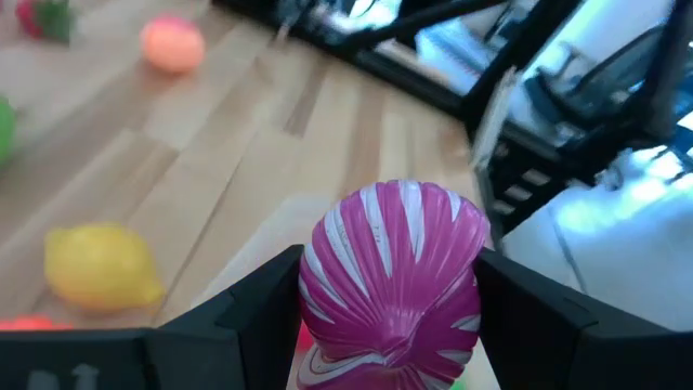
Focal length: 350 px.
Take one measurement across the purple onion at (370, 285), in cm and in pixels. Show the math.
Actual size ≈ 4.3 cm
Edges: (297, 280), (478, 294)
Size in the image = √((478 − 297)² + (294 − 280)²) = 182 px
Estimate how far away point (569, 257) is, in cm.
221.2
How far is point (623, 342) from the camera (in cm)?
4.8
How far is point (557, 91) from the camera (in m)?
2.55
